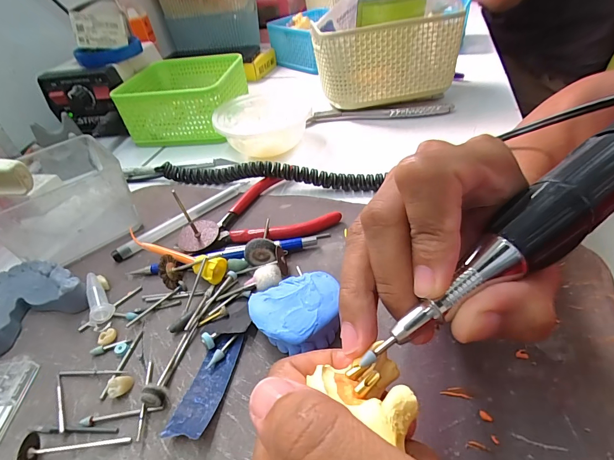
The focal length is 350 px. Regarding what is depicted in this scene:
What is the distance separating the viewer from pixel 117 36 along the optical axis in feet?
1.31

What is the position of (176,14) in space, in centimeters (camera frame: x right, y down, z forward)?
(-23.0, -38.0, 60.9)

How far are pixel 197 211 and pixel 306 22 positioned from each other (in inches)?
16.31

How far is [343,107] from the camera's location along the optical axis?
16.14 inches

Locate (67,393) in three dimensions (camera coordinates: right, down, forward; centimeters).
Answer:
(-13.3, 9.1, 19.2)

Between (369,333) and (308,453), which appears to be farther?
(369,333)

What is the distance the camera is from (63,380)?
0.649 feet

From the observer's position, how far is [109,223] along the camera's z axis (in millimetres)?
299

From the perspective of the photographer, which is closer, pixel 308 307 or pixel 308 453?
pixel 308 453

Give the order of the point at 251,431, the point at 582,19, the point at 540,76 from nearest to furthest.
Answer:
the point at 251,431, the point at 582,19, the point at 540,76

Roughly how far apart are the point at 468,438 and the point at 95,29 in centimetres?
50.4

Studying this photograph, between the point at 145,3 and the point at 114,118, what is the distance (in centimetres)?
29.0

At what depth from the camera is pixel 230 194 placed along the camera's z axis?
1.036 feet

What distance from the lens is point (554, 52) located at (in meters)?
0.90

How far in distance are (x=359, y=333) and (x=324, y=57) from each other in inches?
13.39

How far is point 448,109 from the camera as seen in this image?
1.323ft

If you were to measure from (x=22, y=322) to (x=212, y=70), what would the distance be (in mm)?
373

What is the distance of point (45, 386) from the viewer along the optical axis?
19.7 centimetres

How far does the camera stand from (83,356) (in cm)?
20.9

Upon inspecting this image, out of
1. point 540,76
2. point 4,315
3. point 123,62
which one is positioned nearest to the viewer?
point 4,315

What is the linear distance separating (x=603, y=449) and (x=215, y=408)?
0.18 m

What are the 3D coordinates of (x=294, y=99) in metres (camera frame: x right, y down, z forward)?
(-0.022, -0.220, 0.580)
